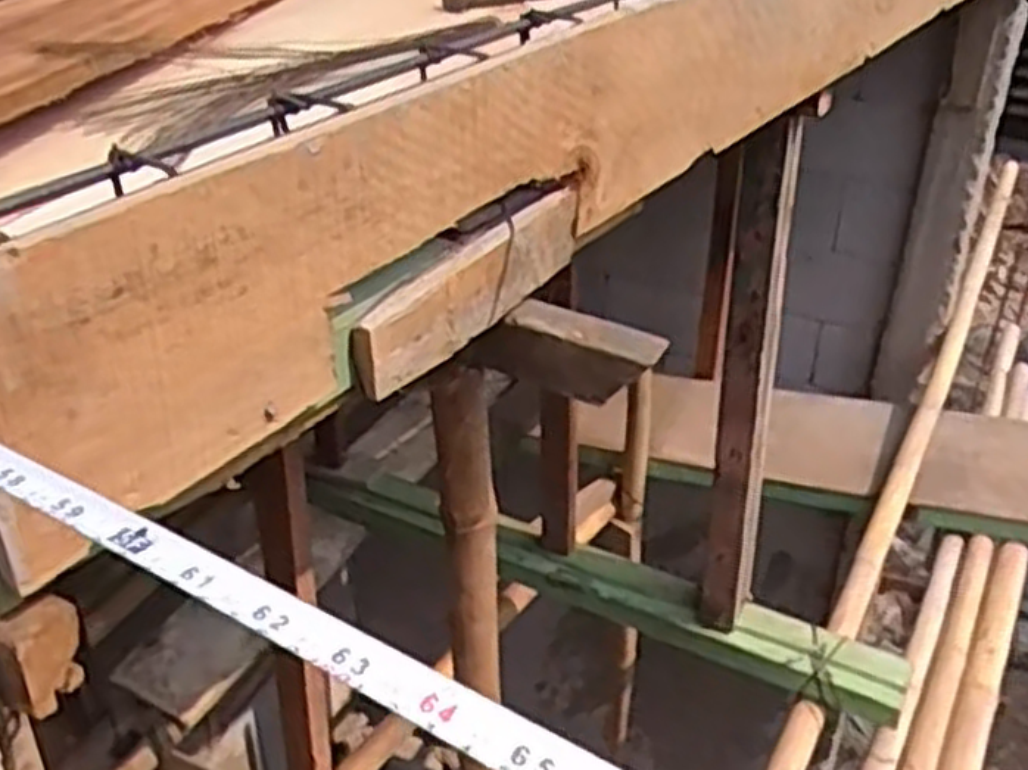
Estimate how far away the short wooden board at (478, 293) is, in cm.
76.3
